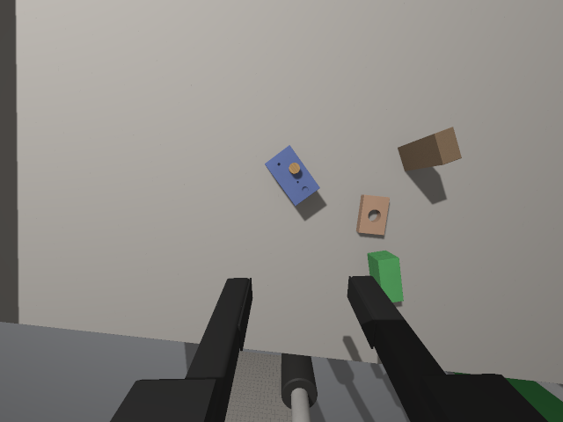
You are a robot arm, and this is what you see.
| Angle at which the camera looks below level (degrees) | 84 |
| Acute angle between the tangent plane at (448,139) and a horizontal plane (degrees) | 0 |
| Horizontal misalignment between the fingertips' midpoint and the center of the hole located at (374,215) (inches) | 7.8 |
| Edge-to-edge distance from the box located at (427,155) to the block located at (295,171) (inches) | 8.0 |
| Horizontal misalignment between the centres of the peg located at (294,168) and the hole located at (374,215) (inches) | 8.2 |
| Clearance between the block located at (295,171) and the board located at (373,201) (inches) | 4.2 |
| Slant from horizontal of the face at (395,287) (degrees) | 0 |
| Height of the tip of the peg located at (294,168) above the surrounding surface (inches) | 0.6 |
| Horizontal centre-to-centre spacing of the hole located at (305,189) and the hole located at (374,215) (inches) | 6.7 |
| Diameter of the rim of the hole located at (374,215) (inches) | 1.1 |
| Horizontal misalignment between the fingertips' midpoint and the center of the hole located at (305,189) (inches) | 2.8 |
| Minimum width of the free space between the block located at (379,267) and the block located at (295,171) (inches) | 7.8 |
